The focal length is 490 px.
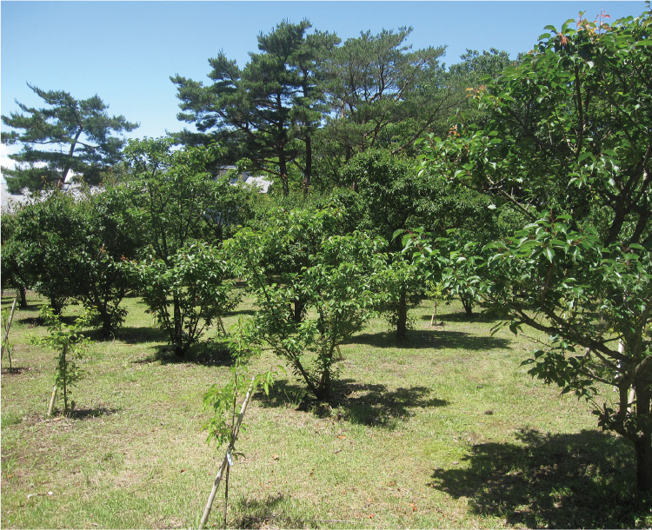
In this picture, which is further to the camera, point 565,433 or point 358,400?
point 358,400

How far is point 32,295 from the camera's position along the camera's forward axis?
80.8ft

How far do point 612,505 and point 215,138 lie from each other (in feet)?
86.7

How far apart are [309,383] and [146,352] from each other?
598 centimetres

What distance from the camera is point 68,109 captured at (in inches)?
1249

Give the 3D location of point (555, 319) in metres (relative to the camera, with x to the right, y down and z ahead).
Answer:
(2.07, 0.49, 4.39)

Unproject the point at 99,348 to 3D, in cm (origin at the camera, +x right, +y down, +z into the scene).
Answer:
(-588, 218, 1265)

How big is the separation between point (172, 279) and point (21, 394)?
341cm

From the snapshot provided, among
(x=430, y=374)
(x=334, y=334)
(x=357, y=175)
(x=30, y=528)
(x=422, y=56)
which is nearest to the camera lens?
(x=30, y=528)

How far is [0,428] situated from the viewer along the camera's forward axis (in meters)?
6.27

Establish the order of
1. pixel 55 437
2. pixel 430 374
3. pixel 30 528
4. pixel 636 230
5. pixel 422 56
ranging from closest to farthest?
1. pixel 30 528
2. pixel 636 230
3. pixel 55 437
4. pixel 430 374
5. pixel 422 56

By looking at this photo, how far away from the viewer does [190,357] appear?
38.1 feet

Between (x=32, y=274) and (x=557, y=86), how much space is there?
14839 millimetres

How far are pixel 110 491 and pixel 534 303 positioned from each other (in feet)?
14.6

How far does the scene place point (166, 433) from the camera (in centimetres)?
661

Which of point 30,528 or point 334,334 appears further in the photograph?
point 334,334

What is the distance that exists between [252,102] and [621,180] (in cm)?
2437

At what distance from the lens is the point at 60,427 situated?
21.6 ft

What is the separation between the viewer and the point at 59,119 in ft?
103

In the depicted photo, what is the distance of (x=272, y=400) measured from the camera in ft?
28.3

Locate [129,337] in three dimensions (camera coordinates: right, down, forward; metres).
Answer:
(-5.88, 2.17, 14.55)

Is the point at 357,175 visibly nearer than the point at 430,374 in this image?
No

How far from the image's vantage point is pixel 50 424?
262 inches
